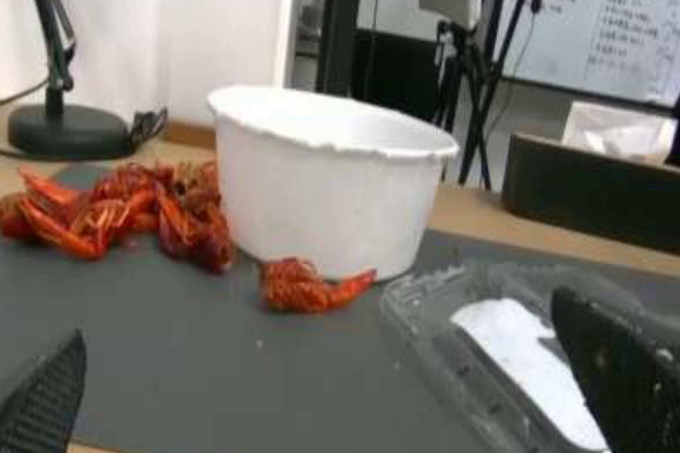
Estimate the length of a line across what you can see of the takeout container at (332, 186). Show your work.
Real size ≈ 18.0 cm
Opposite edges: (218, 156), (429, 212)
Size in the image = √((429 − 218)² + (212 − 156)²) = 218 px
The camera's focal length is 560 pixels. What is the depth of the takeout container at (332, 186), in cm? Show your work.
Distance = focal length × real size ÷ size in the image = 560 × 18.0 ÷ 218 = 46.2 cm
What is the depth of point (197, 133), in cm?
79.3
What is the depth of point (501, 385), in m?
0.33
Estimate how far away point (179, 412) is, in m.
0.30
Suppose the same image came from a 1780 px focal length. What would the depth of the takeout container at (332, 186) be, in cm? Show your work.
Distance = focal length × real size ÷ size in the image = 1780 × 18.0 ÷ 218 = 147.0 cm
